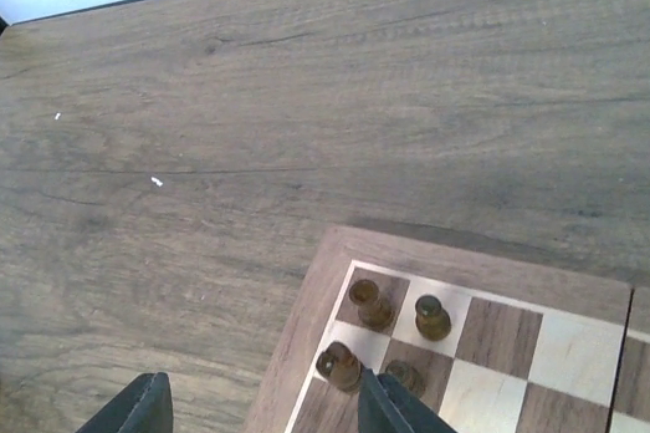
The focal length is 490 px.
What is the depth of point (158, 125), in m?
0.427
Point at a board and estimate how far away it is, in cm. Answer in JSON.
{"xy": [522, 373], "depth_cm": 20.4}
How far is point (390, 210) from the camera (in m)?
0.295
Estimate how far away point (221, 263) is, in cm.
32.7
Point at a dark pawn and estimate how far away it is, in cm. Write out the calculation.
Location: (339, 365)
Opposite edges: (329, 382), (354, 355)
Size in pixels = sqrt((354 - 329)^2 + (382 - 355)^2) = 37 px
Real size: about 1.6 cm
Distance from the camera = focal length * real size / size in pixels = 490 * 1.6 / 37 = 21.2 cm
